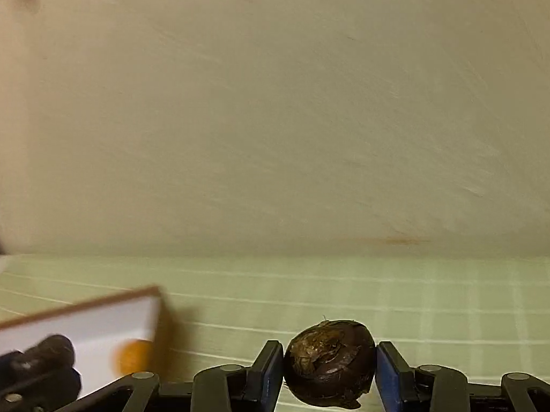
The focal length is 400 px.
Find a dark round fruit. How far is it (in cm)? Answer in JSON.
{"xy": [328, 364], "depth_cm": 12.9}
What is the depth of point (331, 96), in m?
0.336
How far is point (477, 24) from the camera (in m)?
0.271
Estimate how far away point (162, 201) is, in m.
0.443
